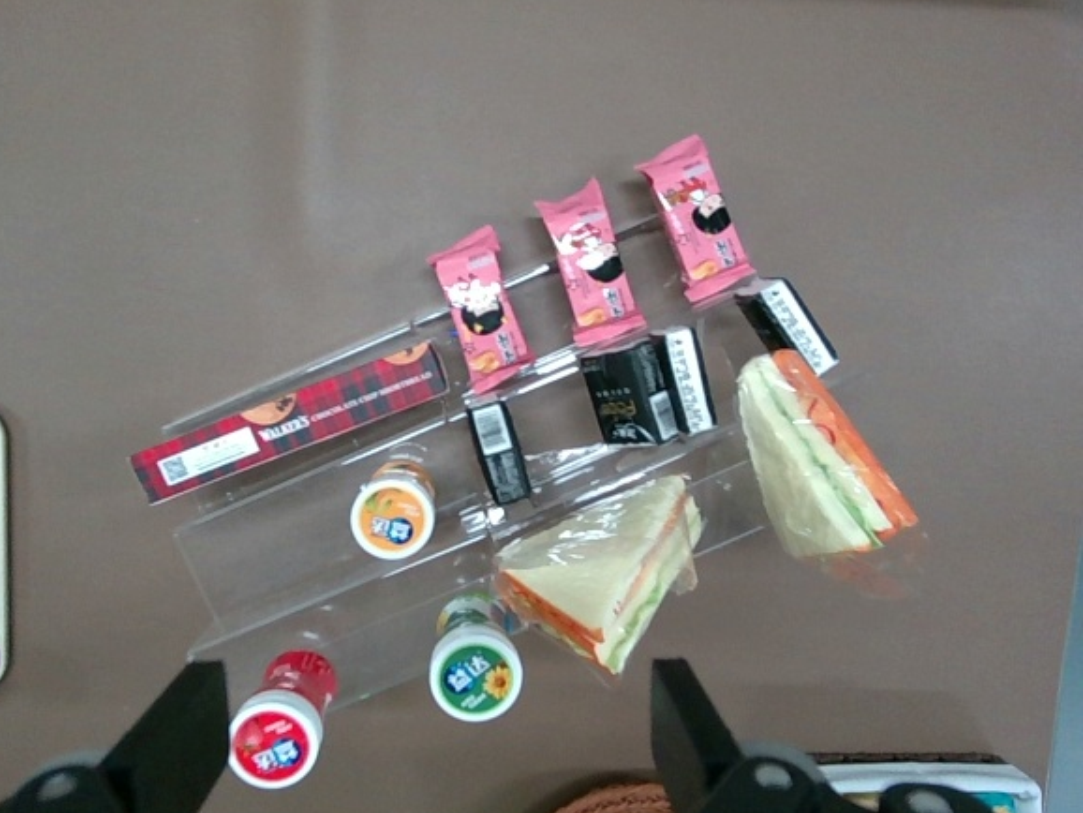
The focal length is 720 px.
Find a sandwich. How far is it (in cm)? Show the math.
Location: (830, 501)
Edge pixels: (739, 375), (864, 549)
Apparent size = √((864 − 739)² + (549 − 375)²) = 214 px
Actual size ≈ 13.5 cm
Depth = focal length × actual size ÷ apparent size = 720 × 13.5 ÷ 214 = 45.4 cm
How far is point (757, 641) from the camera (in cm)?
67.0
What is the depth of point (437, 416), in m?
0.56
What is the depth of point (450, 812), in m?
0.68
